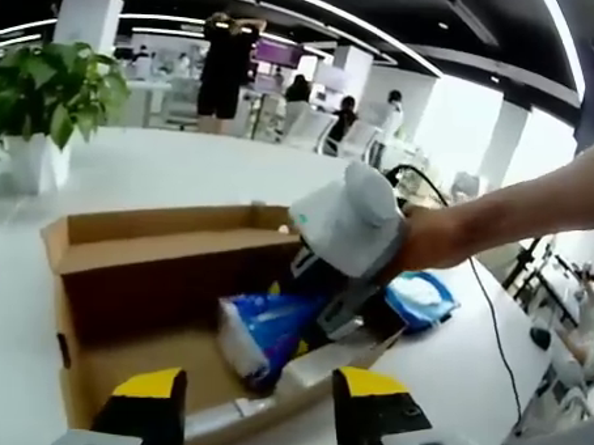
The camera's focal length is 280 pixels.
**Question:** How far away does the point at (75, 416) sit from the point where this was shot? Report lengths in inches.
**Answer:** 3.4 inches

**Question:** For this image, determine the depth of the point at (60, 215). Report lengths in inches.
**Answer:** 13.3 inches

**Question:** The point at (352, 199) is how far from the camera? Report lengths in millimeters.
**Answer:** 189 millimeters

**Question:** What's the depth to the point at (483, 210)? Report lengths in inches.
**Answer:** 7.9 inches

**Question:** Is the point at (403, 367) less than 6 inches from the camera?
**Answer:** no

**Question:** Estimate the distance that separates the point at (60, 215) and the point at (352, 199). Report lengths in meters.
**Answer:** 0.454 meters

